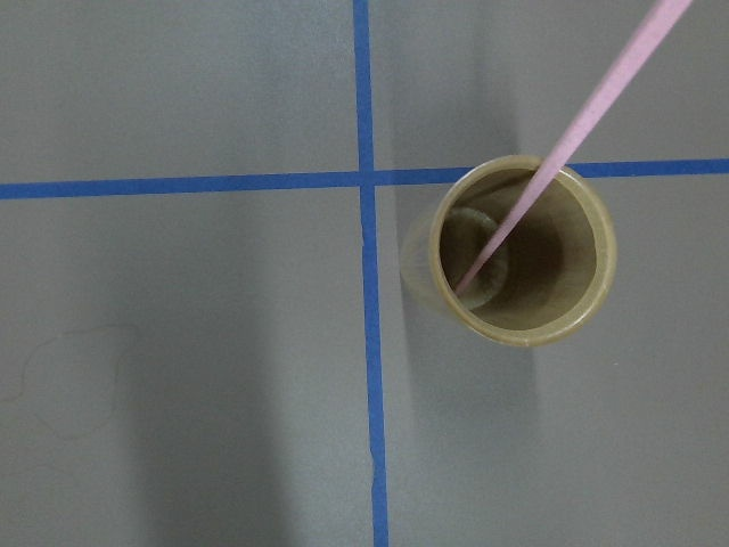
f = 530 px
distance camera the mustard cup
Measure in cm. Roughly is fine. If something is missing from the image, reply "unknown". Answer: About 23 centimetres.
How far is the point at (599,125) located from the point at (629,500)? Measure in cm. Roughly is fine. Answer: That's roughly 26 centimetres.
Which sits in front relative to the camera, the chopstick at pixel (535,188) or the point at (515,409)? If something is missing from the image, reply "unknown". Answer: That's the chopstick at pixel (535,188).
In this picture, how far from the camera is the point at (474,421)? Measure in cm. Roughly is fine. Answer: Depth: 35 centimetres.
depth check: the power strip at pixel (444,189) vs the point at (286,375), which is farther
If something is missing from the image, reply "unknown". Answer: unknown
